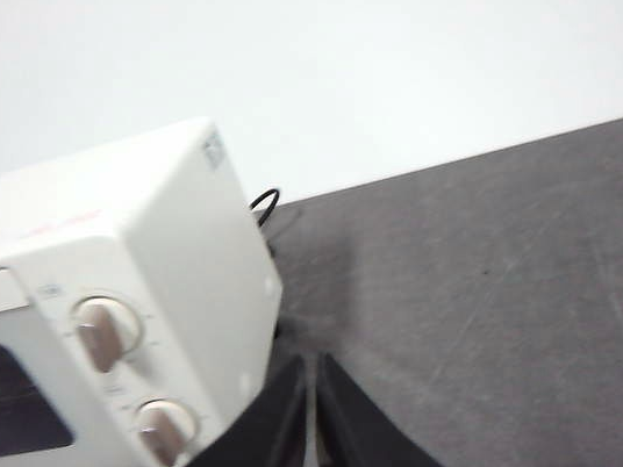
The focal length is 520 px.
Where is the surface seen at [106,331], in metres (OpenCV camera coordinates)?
(-0.103, 0.049, 0.262)

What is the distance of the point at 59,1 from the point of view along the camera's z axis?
659mm

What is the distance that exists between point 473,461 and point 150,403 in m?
0.194

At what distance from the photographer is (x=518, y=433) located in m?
0.321

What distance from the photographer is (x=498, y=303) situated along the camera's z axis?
0.433 metres

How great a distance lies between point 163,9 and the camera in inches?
25.70

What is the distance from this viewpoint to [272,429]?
0.279 ft

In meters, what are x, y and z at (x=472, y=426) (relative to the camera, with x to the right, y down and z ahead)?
(0.103, 0.124, 0.336)

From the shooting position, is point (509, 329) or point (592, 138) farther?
point (592, 138)

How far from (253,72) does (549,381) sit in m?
0.507

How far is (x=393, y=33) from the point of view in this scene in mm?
643

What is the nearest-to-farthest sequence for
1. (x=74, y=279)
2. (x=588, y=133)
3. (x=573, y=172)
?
(x=74, y=279) → (x=573, y=172) → (x=588, y=133)

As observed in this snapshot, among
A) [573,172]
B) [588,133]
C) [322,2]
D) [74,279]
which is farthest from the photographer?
[588,133]

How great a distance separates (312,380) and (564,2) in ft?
1.705

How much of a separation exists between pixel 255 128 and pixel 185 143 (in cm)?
36.2

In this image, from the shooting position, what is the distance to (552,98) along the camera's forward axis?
0.666 metres

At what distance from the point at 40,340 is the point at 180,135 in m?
0.174

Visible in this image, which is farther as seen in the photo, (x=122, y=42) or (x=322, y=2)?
(x=122, y=42)

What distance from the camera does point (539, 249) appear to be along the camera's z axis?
19.00 inches

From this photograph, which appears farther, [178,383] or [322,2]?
[322,2]

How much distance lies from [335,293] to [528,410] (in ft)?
0.737

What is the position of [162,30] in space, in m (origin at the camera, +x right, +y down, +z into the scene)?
(-0.187, -0.254, 0.665)

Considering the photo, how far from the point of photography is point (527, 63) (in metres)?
0.648
